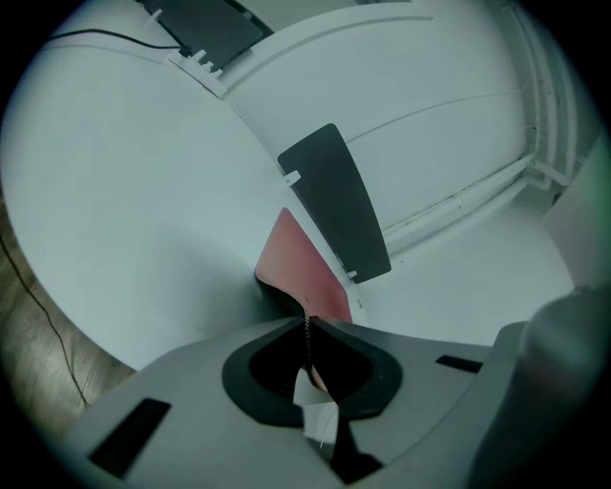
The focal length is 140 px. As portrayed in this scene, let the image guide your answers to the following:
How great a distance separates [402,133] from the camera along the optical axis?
44.6cm

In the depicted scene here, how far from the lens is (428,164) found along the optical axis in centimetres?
51.2

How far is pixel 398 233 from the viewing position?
65.8cm

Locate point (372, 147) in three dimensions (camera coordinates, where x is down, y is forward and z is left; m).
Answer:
(-0.402, 0.496, -0.273)

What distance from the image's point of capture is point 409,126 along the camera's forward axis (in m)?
0.425

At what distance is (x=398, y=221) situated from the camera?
0.692 metres

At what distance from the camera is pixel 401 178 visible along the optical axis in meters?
0.565

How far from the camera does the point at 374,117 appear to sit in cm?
41.9

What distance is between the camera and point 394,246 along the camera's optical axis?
0.717 m

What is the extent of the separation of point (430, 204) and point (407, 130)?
40.9 centimetres

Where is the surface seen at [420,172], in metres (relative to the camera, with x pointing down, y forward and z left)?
(-0.348, 0.539, -0.545)

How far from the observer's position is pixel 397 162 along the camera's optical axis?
52.6cm

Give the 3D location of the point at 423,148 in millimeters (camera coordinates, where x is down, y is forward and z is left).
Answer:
(-438, 472, -529)
